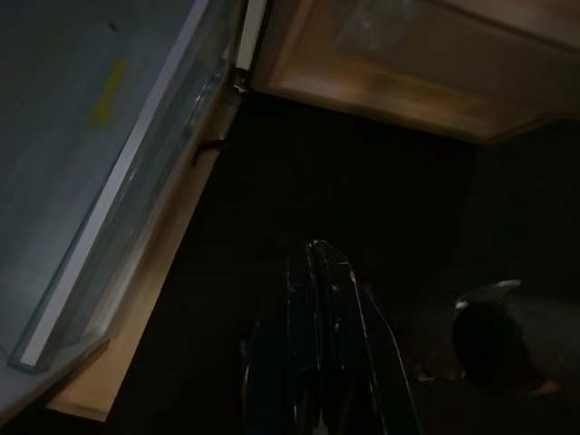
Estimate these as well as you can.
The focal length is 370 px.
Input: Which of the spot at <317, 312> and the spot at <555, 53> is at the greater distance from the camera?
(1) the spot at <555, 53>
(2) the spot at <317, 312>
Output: (1)
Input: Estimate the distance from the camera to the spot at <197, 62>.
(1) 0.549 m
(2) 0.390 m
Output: (2)
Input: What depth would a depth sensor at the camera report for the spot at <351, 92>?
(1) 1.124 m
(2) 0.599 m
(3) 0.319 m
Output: (2)
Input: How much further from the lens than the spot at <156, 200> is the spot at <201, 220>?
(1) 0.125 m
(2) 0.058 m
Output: (1)
